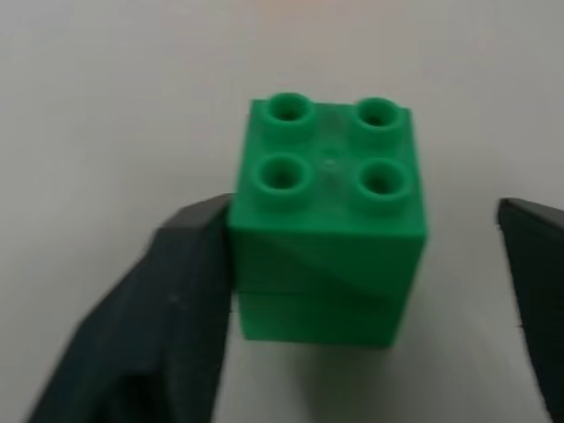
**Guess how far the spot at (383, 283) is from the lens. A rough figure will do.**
Approximately 9 cm

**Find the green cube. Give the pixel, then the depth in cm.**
(329, 218), 8 cm

